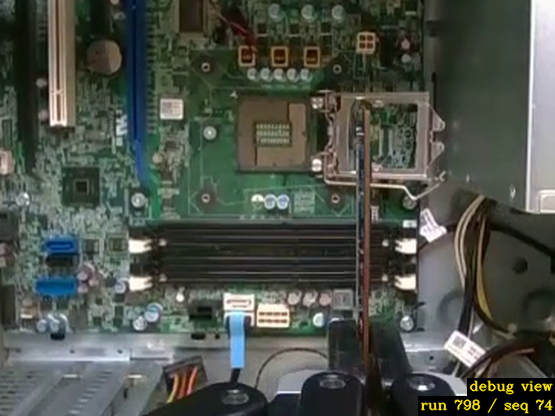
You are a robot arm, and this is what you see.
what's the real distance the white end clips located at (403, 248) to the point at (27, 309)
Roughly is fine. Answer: about 218 millimetres
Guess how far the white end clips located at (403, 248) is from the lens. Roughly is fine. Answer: about 334 millimetres
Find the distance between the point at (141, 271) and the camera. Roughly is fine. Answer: about 340 millimetres
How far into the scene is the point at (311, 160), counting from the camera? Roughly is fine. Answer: about 346 millimetres
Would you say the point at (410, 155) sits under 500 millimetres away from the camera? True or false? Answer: true
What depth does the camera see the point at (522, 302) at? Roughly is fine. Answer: about 363 millimetres
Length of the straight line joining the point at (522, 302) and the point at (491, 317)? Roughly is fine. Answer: about 29 millimetres
